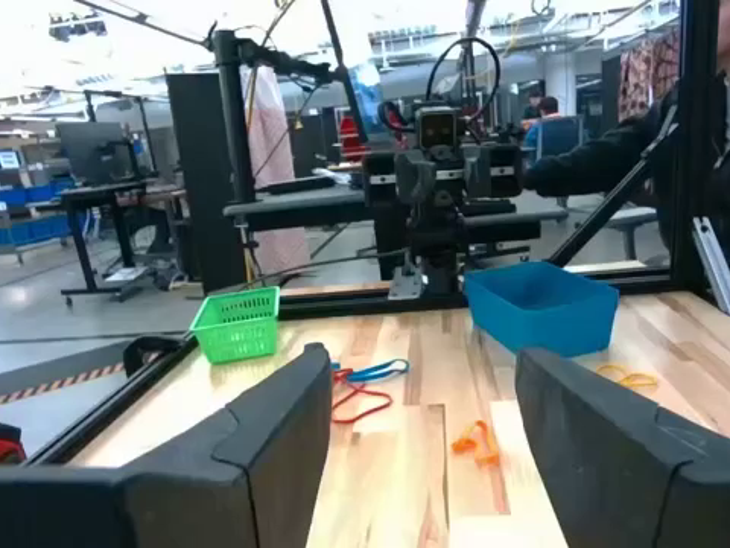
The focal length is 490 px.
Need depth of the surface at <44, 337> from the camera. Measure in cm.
355.5 centimeters
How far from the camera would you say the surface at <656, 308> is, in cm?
65.0 centimeters
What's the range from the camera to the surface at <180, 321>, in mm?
3551 millimeters
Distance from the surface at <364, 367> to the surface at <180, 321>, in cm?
324.8 centimeters
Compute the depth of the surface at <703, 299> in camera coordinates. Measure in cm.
66.0 centimeters
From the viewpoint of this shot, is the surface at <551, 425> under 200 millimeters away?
yes
